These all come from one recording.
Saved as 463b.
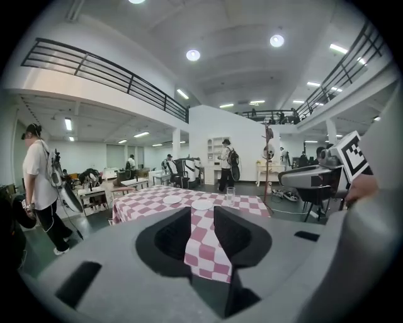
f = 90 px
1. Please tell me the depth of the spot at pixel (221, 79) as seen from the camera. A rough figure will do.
4.6 meters
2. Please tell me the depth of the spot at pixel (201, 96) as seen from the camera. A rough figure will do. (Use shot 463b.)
5.9 meters
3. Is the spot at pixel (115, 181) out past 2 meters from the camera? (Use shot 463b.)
yes
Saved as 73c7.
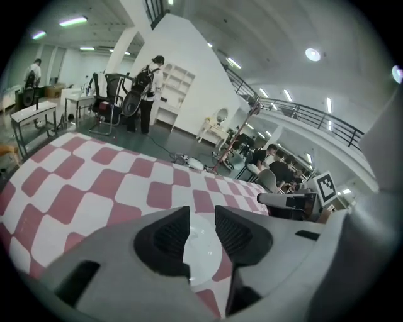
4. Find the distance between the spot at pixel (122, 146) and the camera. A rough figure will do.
1.3 meters
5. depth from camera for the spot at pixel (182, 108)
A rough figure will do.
2.9 meters
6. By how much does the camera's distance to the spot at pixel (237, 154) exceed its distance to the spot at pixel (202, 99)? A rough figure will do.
1.9 meters
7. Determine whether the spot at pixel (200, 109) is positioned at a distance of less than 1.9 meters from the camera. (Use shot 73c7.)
no
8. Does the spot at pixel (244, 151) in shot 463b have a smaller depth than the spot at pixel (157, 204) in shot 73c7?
no
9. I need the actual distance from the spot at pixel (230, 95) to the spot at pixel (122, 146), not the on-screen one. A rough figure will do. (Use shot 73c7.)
3.7 meters
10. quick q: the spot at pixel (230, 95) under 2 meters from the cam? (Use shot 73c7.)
no
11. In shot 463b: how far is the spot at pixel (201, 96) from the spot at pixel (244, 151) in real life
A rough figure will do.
5.0 meters
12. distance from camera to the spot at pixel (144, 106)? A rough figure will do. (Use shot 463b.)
2.3 meters
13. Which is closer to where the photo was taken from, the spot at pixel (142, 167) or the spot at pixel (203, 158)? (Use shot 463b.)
the spot at pixel (203, 158)
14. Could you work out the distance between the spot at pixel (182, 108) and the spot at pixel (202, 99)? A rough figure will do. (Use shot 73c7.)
0.8 meters
